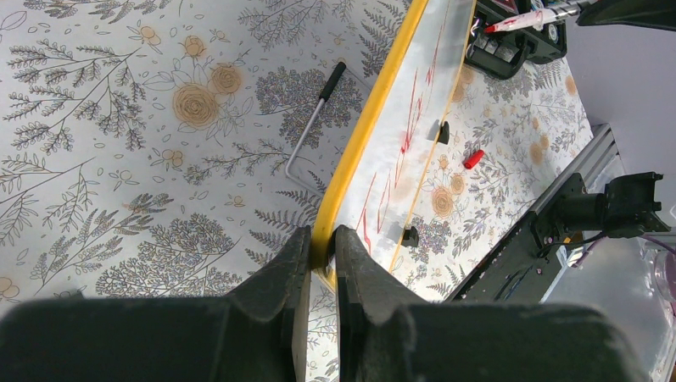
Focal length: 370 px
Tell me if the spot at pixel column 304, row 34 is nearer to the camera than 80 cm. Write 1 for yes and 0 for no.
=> 1
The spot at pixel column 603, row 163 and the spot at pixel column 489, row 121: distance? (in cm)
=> roughly 39.4 cm
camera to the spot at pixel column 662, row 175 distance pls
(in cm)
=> Its depth is about 50.8 cm.
